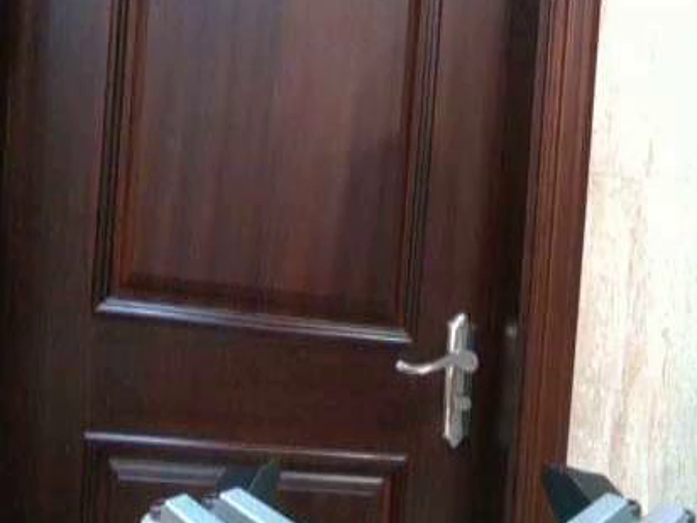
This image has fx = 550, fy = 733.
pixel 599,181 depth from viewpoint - 71.6cm.
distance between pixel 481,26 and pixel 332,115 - 24.1cm.
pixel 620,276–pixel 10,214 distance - 79.6cm.
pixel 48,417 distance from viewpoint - 73.4cm.
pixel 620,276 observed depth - 71.4cm.
